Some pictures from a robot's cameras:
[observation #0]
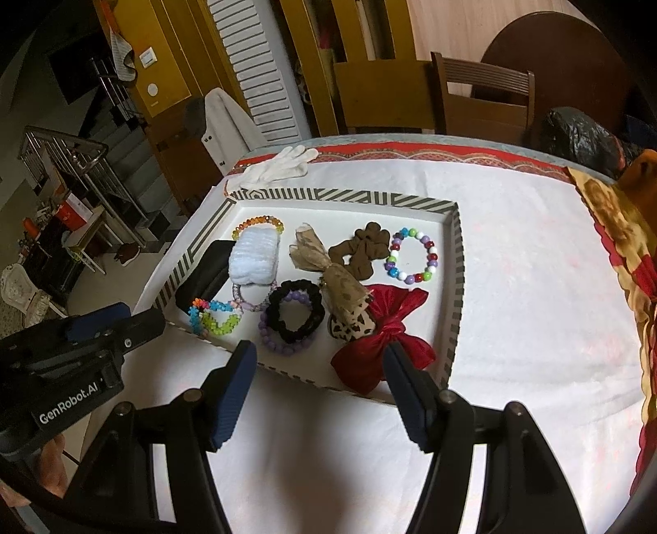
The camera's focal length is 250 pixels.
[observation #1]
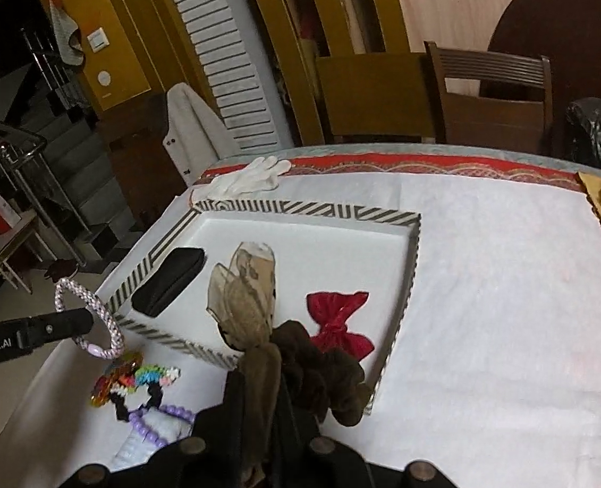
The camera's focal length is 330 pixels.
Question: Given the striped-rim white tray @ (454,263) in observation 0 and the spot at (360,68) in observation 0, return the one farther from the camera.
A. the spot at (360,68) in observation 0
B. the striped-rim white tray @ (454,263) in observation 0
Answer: A

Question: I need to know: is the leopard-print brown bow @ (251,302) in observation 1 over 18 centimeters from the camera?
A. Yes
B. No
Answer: B

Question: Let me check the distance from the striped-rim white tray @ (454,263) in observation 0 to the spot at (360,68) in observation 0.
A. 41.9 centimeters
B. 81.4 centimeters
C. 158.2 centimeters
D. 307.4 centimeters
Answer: B

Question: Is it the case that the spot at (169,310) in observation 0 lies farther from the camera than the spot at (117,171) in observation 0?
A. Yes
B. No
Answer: B

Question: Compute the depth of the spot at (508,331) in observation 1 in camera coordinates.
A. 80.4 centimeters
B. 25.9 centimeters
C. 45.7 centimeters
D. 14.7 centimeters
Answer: B

